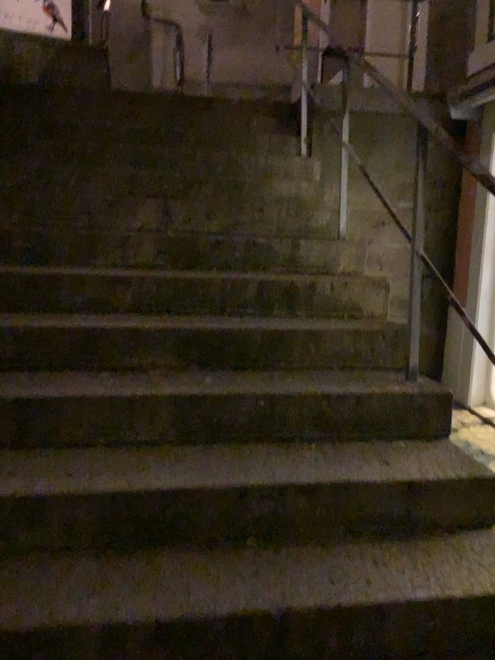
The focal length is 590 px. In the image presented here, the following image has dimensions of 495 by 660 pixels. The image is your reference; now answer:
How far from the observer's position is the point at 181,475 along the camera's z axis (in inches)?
67.7

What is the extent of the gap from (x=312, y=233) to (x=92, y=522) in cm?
199

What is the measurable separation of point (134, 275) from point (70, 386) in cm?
74

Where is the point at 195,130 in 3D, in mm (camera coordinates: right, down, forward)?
(-370, -1433, 4208)

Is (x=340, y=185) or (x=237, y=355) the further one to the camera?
(x=340, y=185)

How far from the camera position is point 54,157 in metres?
3.57

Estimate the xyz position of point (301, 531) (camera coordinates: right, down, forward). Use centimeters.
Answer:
(15, 56, 167)

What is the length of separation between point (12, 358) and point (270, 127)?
9.72 feet

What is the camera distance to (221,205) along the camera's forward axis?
329 centimetres

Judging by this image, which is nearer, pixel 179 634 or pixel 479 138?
pixel 179 634

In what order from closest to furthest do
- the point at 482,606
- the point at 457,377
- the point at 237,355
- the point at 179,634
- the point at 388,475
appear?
the point at 179,634, the point at 482,606, the point at 388,475, the point at 237,355, the point at 457,377

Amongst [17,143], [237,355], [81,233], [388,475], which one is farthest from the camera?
[17,143]

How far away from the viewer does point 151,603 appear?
1.40 metres

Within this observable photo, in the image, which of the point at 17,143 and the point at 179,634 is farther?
the point at 17,143

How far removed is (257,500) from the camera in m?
1.66

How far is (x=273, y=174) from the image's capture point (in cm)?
370

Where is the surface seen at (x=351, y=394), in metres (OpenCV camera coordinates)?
(0.35, 0.22, 1.99)

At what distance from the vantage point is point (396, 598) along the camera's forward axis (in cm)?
144

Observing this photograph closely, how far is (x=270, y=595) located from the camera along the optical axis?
1453 millimetres

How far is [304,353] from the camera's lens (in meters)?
2.33

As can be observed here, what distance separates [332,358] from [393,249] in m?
2.05

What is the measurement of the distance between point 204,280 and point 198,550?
1.33 meters

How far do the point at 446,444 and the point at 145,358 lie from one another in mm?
1107
